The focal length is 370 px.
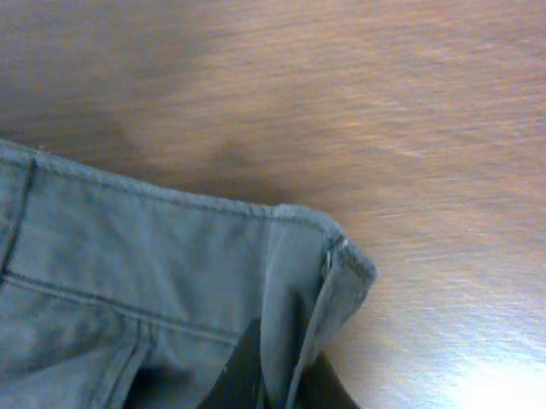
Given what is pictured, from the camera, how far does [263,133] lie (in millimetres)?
118

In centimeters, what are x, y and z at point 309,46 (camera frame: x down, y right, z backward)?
(-5.1, 1.2, -11.9)

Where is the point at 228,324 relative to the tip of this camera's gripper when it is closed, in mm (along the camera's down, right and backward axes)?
(2, -14, -17)

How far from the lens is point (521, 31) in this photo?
0.360 ft

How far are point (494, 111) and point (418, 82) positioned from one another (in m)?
0.024

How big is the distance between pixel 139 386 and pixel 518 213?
12.6 cm

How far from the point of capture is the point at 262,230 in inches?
4.37

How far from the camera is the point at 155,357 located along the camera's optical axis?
116 mm

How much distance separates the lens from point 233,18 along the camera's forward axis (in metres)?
0.123

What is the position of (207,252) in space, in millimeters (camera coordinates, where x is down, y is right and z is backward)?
(15, -20, -114)

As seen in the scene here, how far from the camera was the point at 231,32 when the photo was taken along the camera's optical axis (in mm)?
123

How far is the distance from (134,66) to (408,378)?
0.132 meters

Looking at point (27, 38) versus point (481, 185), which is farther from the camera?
point (27, 38)

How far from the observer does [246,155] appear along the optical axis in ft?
0.387

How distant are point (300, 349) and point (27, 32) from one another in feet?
0.475

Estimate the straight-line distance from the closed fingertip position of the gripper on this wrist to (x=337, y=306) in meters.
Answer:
0.022

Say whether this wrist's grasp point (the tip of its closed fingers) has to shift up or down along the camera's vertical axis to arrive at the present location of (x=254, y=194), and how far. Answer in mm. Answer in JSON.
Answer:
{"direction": "up", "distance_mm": 38}

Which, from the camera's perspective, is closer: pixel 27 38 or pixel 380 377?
pixel 380 377

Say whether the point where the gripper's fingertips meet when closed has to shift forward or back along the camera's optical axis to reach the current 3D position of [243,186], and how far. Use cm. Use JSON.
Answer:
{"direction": "forward", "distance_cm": 2.2}

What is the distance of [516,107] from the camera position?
10.8 cm

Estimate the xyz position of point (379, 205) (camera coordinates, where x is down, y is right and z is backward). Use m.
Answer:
(0.000, 0.032, -0.111)

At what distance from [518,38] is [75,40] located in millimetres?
146

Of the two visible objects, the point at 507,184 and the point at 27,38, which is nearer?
the point at 507,184

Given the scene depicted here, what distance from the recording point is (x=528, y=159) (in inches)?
4.17

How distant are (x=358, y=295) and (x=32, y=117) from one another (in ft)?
0.415
